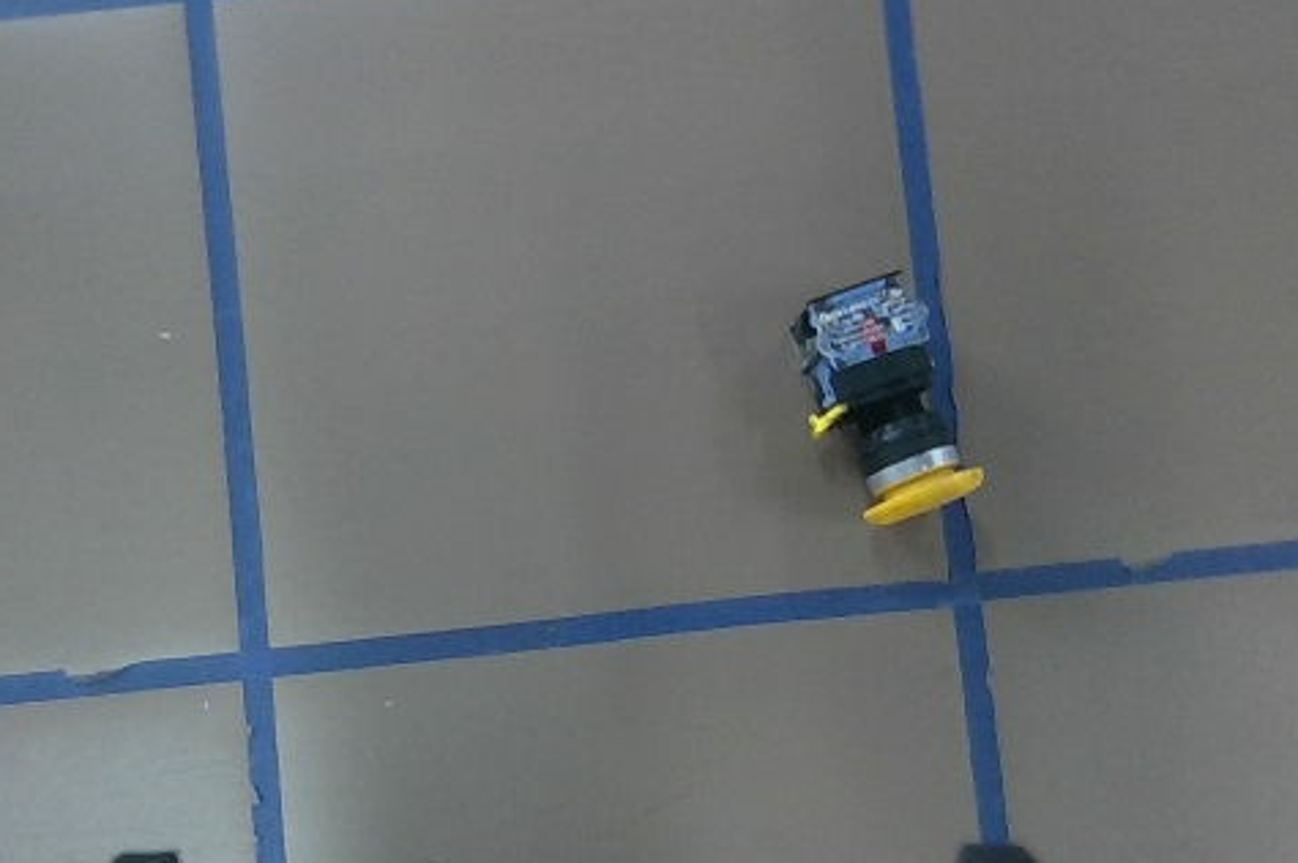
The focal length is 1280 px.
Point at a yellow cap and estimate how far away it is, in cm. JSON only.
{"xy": [927, 490], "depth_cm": 40.0}
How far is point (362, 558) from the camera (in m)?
0.432
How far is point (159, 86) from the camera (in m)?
0.441
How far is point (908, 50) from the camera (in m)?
0.443
